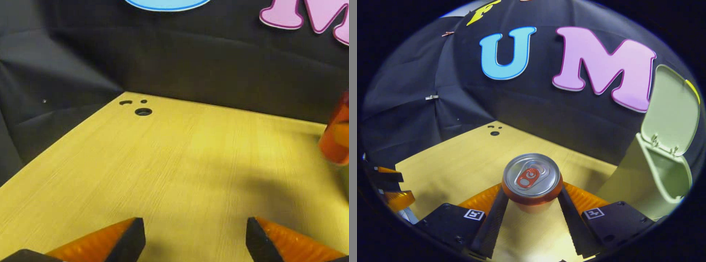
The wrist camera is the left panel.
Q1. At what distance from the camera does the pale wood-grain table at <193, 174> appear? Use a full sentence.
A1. The image puts the pale wood-grain table at <193, 174> at a depth of 426 mm.

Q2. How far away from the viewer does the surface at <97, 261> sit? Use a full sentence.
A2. In camera coordinates, the surface at <97, 261> has a depth of 93 mm.

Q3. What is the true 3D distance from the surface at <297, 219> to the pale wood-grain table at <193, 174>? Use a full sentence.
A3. Measured in 3D, the distance from the surface at <297, 219> to the pale wood-grain table at <193, 174> is 225 mm.

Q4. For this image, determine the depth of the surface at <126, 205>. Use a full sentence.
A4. The z-distance from the camera to the surface at <126, 205> is 340 mm.

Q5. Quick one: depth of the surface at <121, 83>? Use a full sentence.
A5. The image puts the surface at <121, 83> at a depth of 699 mm.

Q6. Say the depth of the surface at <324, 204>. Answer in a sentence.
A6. The distance from the camera to the surface at <324, 204> comes out to 339 mm.

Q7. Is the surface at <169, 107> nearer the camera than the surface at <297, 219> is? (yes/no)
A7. No.

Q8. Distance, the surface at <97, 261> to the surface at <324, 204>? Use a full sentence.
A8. The surface at <97, 261> and the surface at <324, 204> sit about 430 mm from each other.

